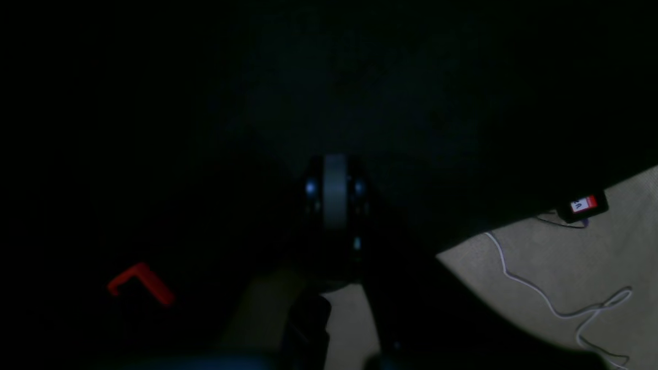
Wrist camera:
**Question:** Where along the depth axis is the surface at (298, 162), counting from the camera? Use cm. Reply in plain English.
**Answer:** The photo places the surface at (298, 162) at a depth of 14.8 cm.

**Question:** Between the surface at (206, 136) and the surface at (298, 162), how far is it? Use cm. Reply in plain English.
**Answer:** The Euclidean distance from the surface at (298, 162) to the surface at (206, 136) measures 5.0 cm.

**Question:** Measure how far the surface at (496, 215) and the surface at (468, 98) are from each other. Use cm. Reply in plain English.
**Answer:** The surface at (468, 98) lies at a distance from the surface at (496, 215) of about 5.5 cm.

